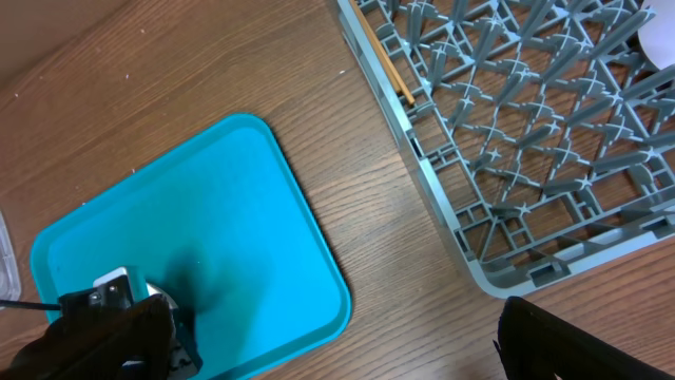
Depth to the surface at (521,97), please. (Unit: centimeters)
37.4
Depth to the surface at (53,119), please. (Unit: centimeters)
52.0
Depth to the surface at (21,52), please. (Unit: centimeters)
50.5
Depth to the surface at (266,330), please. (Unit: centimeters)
42.8
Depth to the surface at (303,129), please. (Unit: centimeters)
43.4
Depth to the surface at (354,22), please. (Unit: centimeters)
32.0
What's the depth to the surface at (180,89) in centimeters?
47.5
